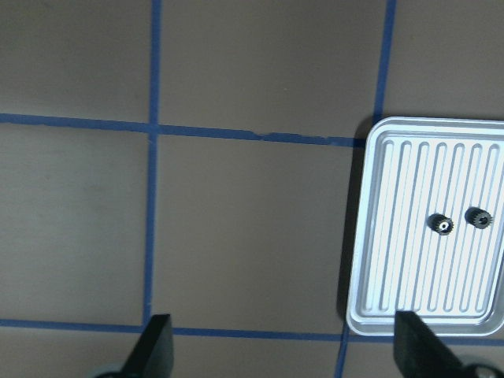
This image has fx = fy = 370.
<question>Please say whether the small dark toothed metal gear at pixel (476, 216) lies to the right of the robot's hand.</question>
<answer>yes</answer>
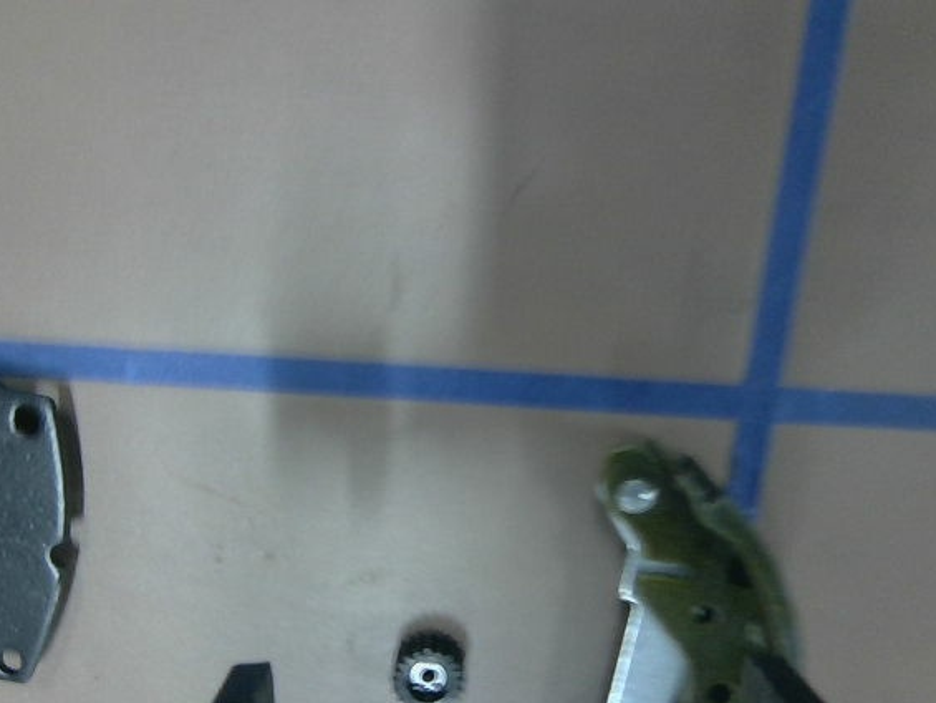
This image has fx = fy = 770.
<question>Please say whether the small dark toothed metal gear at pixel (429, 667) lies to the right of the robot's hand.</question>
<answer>no</answer>
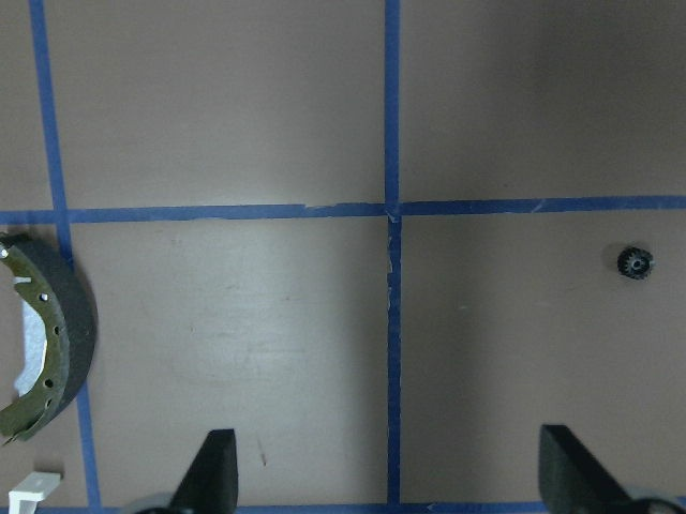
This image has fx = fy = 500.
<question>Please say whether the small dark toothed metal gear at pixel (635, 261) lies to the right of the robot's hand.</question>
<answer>yes</answer>
